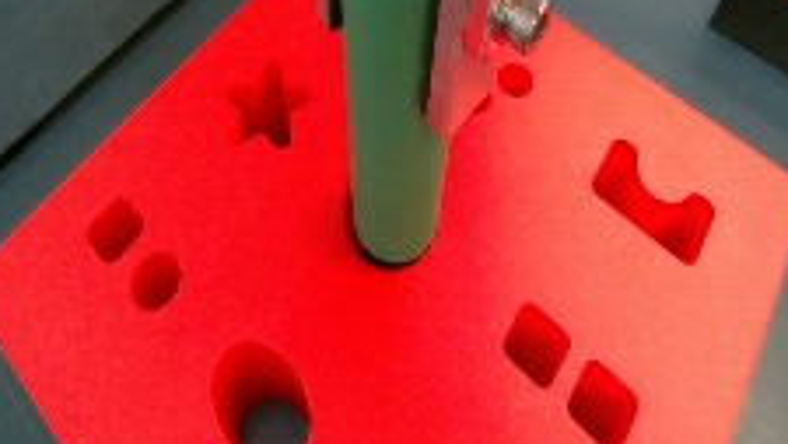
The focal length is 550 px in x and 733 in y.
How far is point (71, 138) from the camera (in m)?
0.289
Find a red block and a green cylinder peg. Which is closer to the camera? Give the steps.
Red block: at (716, 354), depth ~ 18.4 cm
Green cylinder peg: at (401, 92), depth ~ 13.9 cm
Comparison: 13.9 < 18.4
Closer: green cylinder peg
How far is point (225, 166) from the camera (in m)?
0.220
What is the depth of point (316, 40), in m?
0.249
